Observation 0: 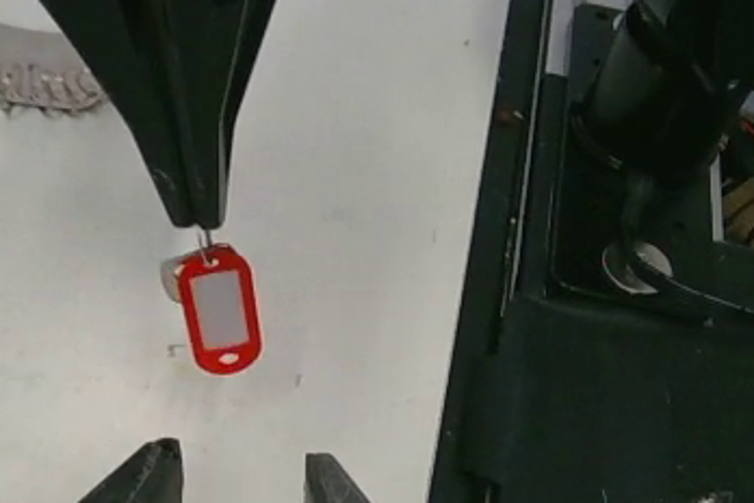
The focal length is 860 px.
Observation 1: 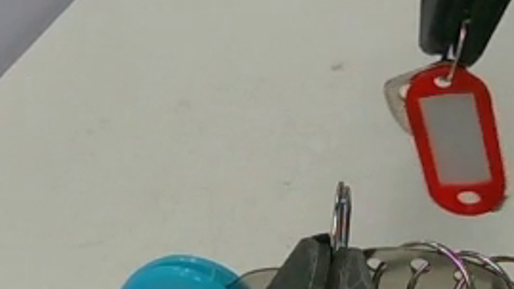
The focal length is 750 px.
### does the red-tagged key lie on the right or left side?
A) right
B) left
A

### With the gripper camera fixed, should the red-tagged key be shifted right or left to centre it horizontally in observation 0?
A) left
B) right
B

